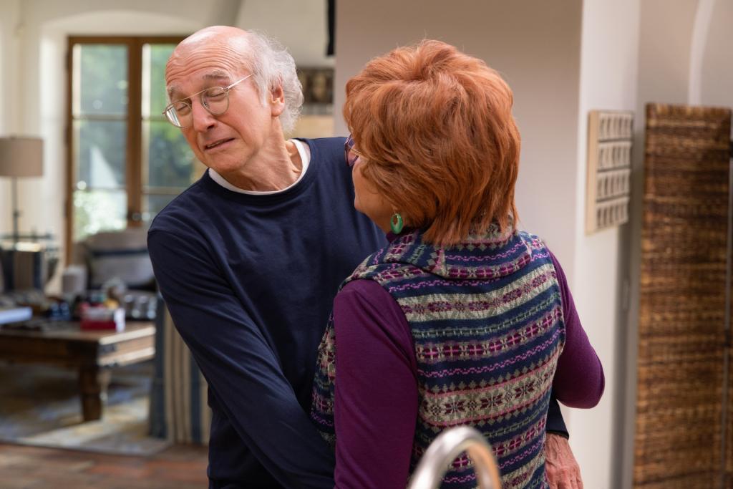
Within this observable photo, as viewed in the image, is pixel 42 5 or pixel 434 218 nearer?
pixel 434 218

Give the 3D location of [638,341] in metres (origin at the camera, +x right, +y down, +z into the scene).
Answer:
(1.01, 0.36, 3.62)

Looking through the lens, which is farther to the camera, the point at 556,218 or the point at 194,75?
the point at 556,218

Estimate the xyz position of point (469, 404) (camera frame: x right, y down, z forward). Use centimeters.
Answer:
(13, 21, 126)

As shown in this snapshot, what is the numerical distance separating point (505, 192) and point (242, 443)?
0.64 meters

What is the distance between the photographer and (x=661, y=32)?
386 centimetres

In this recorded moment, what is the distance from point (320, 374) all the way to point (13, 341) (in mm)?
5171

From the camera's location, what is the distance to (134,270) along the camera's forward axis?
8.27 metres

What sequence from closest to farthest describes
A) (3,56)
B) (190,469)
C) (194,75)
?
(194,75)
(190,469)
(3,56)

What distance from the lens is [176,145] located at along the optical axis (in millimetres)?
10320

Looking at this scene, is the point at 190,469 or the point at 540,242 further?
the point at 190,469

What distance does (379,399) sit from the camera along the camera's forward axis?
1187 millimetres

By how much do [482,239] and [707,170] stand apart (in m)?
2.73

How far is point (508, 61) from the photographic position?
2.95 m

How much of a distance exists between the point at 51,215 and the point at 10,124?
1028 mm

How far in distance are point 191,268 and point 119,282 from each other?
19.7ft

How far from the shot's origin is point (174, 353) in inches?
213

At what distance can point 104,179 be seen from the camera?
1042 centimetres

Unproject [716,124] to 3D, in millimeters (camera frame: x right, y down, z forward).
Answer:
(1347, -460, 3758)

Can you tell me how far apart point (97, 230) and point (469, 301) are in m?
9.64

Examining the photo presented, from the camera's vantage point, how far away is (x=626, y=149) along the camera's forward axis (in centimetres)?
359

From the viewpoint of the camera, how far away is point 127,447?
545 cm

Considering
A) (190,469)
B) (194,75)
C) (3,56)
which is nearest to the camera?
(194,75)
